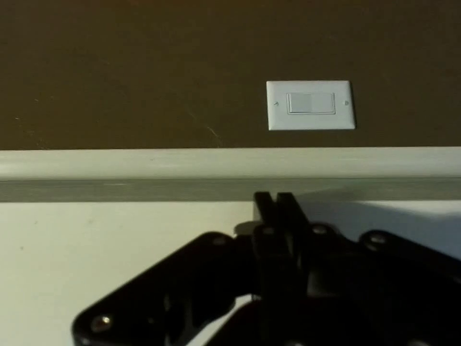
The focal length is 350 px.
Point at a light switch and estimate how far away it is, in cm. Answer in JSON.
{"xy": [309, 104], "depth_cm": 50.7}
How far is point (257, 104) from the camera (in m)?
0.509
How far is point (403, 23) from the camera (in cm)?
54.4
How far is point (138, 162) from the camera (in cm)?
47.2
